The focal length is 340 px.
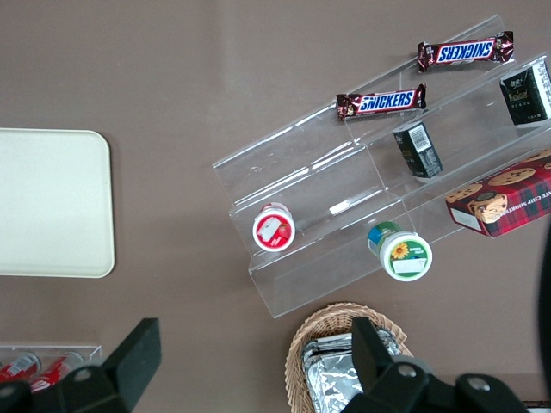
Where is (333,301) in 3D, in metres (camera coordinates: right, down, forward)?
(0.094, 0.175, 0.610)

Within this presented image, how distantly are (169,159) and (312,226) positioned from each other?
0.872 feet

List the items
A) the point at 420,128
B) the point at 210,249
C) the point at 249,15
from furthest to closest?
1. the point at 210,249
2. the point at 249,15
3. the point at 420,128

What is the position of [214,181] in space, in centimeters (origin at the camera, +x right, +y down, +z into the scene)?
(-11.1, -3.8, 57.3)

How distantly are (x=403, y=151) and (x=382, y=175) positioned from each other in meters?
0.091

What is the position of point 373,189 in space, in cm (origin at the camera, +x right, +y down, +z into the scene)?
(15.4, -2.4, 56.9)

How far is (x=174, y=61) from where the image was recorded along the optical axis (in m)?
0.546

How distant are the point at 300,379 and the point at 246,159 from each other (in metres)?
0.393

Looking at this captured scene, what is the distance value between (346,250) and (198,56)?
39.7 centimetres

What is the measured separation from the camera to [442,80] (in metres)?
0.541

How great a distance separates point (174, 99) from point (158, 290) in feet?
1.088

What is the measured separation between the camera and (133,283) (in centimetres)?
60.8

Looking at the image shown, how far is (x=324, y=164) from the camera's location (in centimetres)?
56.2

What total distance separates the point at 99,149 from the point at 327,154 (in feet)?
1.237

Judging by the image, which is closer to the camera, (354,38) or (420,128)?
(420,128)

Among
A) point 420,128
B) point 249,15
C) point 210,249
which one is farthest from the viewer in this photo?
point 210,249

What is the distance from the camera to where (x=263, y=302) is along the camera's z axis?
2.017 ft

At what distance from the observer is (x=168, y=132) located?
0.563 meters

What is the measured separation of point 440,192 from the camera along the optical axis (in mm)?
547

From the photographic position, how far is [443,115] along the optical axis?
1.798ft

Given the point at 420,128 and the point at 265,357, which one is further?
the point at 265,357

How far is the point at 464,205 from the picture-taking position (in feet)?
1.266

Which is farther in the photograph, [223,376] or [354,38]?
[223,376]
